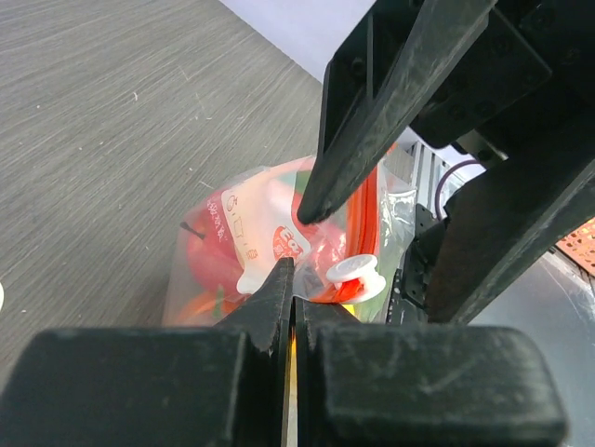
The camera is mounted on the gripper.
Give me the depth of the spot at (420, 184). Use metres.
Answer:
0.677 metres
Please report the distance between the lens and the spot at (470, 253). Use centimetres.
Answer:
11.6 centimetres
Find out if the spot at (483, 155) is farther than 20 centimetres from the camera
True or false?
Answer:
false
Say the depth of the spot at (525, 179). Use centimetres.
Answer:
11.9 centimetres
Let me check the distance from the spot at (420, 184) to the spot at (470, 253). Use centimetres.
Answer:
59.2 centimetres
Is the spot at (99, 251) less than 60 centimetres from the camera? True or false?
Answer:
true
